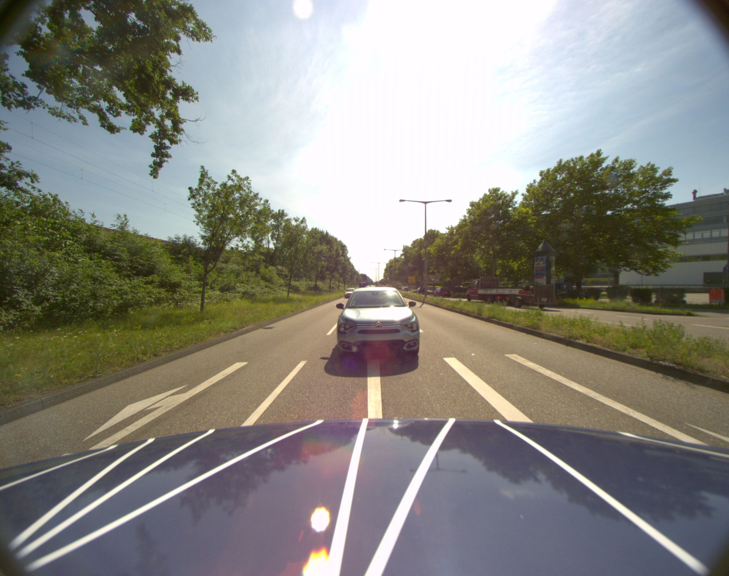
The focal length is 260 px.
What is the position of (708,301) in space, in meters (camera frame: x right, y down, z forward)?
(22.67, 0.72, 16.96)

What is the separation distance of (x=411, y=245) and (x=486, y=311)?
64.9 m

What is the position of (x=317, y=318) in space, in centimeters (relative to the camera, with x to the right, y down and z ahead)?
(-262, 153, 1401)

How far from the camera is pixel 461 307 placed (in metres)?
13.4

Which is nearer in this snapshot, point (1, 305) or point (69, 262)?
point (1, 305)

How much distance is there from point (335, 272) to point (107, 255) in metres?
28.5

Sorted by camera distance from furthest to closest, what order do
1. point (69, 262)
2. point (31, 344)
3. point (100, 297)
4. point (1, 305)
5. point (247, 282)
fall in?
point (247, 282) > point (69, 262) > point (100, 297) > point (1, 305) > point (31, 344)

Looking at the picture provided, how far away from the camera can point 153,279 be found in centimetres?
1438

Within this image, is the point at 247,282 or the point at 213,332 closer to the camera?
the point at 213,332

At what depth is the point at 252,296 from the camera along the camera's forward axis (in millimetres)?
21433

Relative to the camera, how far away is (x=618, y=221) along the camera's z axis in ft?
77.7

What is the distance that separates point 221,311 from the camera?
13.9 m

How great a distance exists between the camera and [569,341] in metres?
6.09

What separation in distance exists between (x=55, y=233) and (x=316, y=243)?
17.0 m

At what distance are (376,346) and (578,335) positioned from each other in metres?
5.40

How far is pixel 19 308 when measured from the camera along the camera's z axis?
8325mm

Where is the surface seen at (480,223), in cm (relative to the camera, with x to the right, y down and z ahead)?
(1312, -771, 2935)

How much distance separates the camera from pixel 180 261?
810 inches

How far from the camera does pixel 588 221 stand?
26941 mm

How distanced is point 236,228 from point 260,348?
1077cm

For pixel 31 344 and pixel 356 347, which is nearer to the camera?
pixel 356 347

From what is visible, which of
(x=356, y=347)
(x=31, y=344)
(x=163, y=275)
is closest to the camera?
(x=356, y=347)

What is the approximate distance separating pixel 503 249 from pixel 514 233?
103 inches
